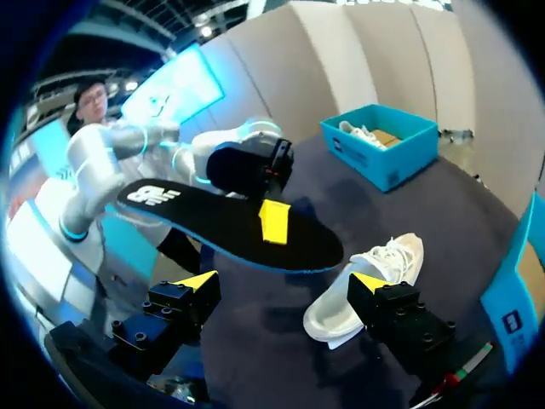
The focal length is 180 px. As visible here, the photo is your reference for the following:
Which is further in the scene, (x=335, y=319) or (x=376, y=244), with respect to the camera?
(x=376, y=244)

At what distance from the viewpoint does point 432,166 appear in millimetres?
453

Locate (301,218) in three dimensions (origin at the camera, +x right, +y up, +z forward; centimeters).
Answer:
(1.9, -1.0, 20.4)

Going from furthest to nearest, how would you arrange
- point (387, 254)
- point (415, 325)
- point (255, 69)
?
1. point (255, 69)
2. point (387, 254)
3. point (415, 325)

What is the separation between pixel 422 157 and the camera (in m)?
0.44

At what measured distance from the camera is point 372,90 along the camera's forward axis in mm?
1595

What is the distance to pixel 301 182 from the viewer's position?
66.7 centimetres

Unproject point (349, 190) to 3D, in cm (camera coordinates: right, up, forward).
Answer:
(20.7, 6.1, 54.2)

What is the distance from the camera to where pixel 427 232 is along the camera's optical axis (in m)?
0.34

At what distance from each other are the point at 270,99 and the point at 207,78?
668mm

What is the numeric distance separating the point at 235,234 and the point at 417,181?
1.823 ft

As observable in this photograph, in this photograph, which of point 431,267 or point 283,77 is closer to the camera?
point 431,267

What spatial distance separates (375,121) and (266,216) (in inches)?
32.15

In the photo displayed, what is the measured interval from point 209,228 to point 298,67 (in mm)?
1749

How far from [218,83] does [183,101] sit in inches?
14.30

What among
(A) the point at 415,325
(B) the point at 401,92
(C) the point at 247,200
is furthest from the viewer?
(B) the point at 401,92

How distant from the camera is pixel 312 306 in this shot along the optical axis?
25.5 cm

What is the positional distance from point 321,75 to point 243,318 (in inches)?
71.44

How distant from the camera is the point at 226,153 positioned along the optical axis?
0.22 metres

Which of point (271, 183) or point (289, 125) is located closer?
point (271, 183)

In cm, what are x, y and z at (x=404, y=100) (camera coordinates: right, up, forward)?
(147.2, 133.8, 151.6)

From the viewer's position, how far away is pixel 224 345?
1.081ft

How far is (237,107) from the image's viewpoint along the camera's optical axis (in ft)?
5.09
